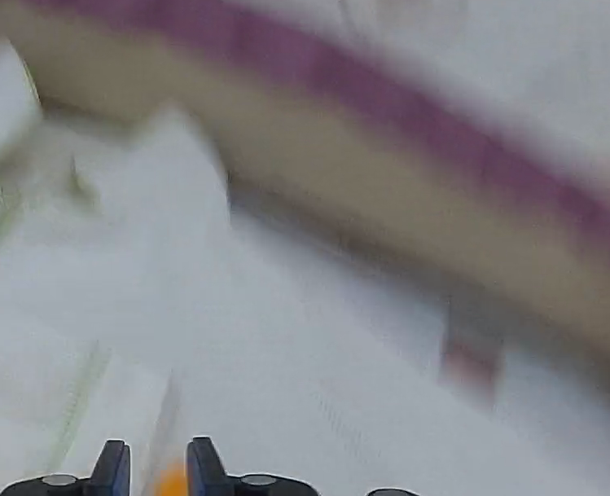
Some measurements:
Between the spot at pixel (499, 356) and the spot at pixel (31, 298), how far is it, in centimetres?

30.7 cm.

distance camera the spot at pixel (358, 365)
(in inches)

13.2 in.

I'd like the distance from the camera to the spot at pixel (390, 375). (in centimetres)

34.2 cm.

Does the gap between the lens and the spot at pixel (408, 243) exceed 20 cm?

Yes.

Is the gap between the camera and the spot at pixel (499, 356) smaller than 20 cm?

No.

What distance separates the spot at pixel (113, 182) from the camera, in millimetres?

359 mm.

